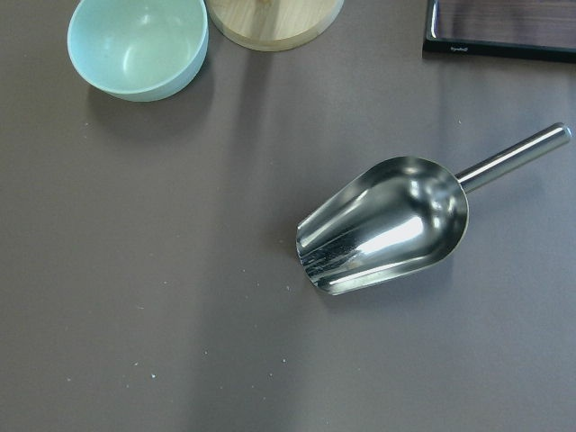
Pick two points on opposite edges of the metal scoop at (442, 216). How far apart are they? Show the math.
True span ≈ 7.8 cm
Edge pixels: (423, 159), (453, 250)
Span in pixels = √((453 - 423)² + (250 - 159)²) = 96 px
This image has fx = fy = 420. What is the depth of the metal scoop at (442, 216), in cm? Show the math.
Depth = focal length × true span / span in pixels = 420 × 7.8 / 96 = 34.1 cm
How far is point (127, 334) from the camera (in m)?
0.38
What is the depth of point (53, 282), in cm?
39.7
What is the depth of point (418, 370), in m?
0.35
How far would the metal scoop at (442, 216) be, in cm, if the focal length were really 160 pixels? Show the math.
Depth = focal length × true span / span in pixels = 160 × 7.8 / 96 = 13.0 cm
